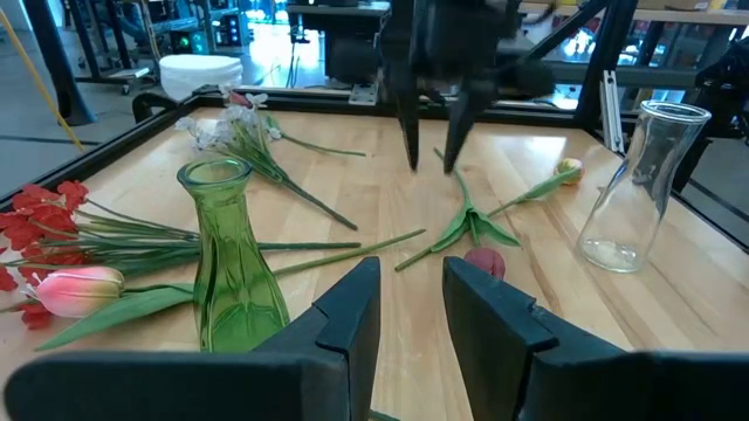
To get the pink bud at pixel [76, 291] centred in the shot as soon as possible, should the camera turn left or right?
Left.
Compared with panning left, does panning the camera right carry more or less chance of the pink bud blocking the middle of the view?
Less.
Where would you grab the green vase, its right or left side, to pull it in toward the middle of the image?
Right.
